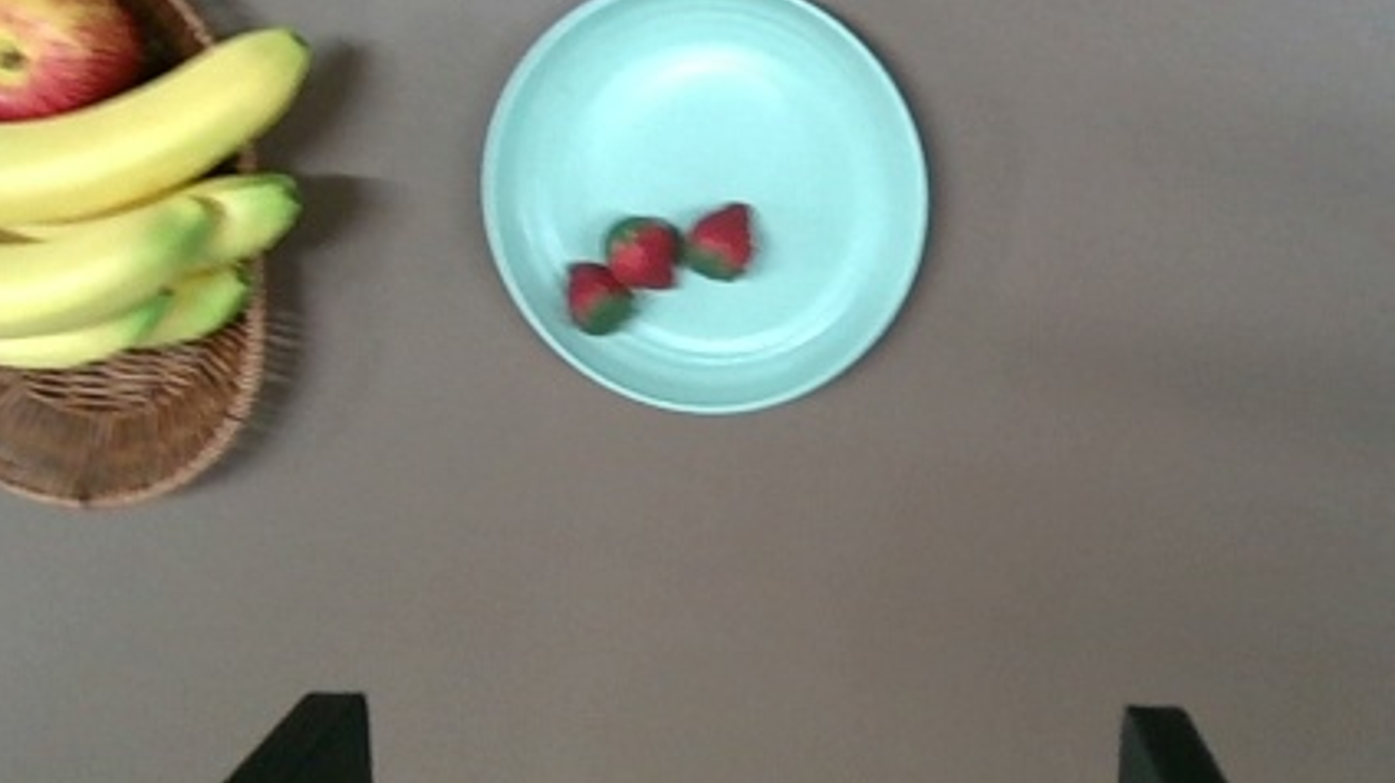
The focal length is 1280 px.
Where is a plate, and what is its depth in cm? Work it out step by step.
Position in the image: (715, 103)
Edges: (481, 194), (932, 194)
Apparent size = 932 - 481 = 451 px
Real size: about 20.4 cm
Distance from the camera = focal length * real size / apparent size = 1280 * 20.4 / 451 = 57.9 cm
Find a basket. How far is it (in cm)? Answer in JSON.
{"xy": [64, 435], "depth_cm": 63.2}
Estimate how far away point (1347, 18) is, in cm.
55.8
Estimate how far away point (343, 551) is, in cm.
65.5
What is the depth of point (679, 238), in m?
0.596
